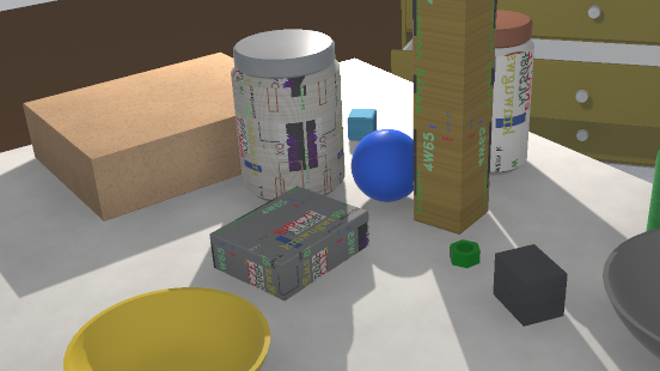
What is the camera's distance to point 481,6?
57.3cm

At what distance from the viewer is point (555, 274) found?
1.721 feet

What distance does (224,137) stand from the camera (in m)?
0.72

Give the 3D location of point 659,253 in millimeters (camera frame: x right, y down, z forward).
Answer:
(206, 42, 544)

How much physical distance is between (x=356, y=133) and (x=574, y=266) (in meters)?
0.27

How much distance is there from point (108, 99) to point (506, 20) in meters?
0.35

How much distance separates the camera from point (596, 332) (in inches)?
20.58

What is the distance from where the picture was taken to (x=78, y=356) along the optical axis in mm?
486

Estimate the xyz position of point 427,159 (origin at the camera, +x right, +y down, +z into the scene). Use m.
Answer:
(0.070, -0.018, 0.625)

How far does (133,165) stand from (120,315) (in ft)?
0.61

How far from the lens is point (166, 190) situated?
2.309 ft

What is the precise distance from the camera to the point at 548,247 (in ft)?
2.01

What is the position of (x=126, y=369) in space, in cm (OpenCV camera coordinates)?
(-11.9, 10.7, 50.4)

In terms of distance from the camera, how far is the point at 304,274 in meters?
0.58

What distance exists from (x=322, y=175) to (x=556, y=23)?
1.42m

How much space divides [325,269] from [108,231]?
7.23 inches

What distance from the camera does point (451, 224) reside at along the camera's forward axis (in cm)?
63.4
